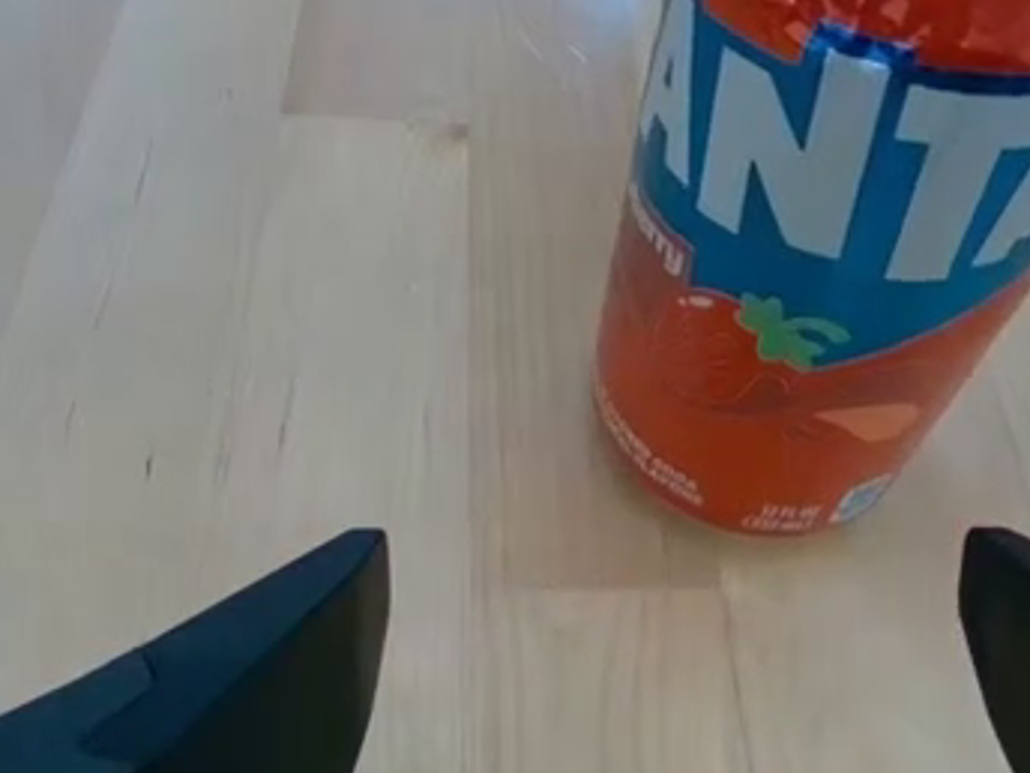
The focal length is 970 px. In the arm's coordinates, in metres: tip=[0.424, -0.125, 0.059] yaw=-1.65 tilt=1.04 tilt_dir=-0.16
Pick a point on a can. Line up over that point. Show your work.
Can: pixel (935, 16)
Going straight down, the gripper lands at: (584, 761)
Error right in the picture ≈ 0.022 m
Error up in the picture ≈ 0.040 m
Picture right, in the arm's axes = (cos(yaw), sin(yaw)) = (cos(-1.65), sin(-1.65)) = (-0.079, -0.997)
Picture up, in the arm's axes = (-sin(yaw), cos(yaw)) = (0.997, -0.079)
Move = error right × picture right + error up × picture up = 0.022 × (-0.079, -0.997) + 0.040 × (0.997, -0.079) = (0.038, -0.025) m
Target = tip + move = (0.424, -0.125) + (0.038, -0.025) = (0.462, -0.150) m
Distance to move = √(0.038² + (-0.025)²) = 0.045 m
Lined up already (within 0.02 m)? 0.045 ≥ 0.02, so no
